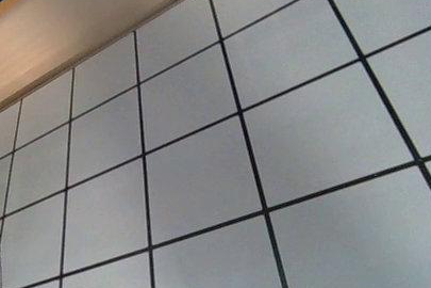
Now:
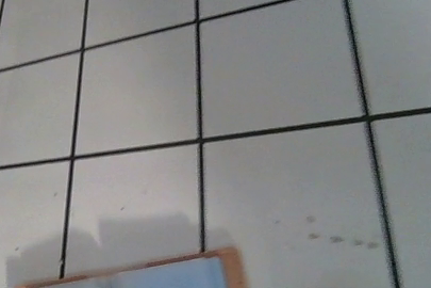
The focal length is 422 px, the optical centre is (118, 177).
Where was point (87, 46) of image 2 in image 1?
[69, 185]
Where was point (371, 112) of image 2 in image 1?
[268, 205]
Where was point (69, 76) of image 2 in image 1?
[58, 211]
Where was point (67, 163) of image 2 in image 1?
[57, 281]
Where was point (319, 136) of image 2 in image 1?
[233, 230]
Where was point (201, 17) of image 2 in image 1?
[146, 151]
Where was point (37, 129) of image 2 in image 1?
[36, 257]
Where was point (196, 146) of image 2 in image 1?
[147, 253]
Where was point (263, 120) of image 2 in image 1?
[193, 224]
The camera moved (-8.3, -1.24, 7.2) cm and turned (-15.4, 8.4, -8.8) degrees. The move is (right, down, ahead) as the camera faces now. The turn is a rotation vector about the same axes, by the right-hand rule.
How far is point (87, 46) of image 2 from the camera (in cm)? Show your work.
In image 1: (69, 185)
Lens distortion: small
Corrected for the turn = (69, 185) rotated by (15.4, -8.4, 8.8) degrees = (10, 55)
Shift in x = 10 - 87 = -77 px
Pixels from centre = 10 - 118 = -108 px
Depth = (focal length * move right - pixels from centre * move ahead) / shift = (422 * (-8.3) - (-108) * 7.2) / (-77) = (-3502.6 - (-777.6)) / (-77) = -2725 / (-77) = 35.4 cm
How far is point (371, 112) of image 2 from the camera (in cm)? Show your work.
In image 1: (268, 205)
Lens distortion: small
Corrected for the turn = (268, 205) rotated by (15.4, -8.4, 8.8) degrees = (205, 109)
Shift in x = 205 - 371 = -166 px
Pixels from centre = 205 - 118 = 87 px
Depth = (focal length * move right - pixels from centre * move ahead) / shift = (422 * (-8.3) - 87 * 7.2) / (-166) = (-3502.6 - 626.4) / (-166) = -4129 / (-166) = 24.9 cm
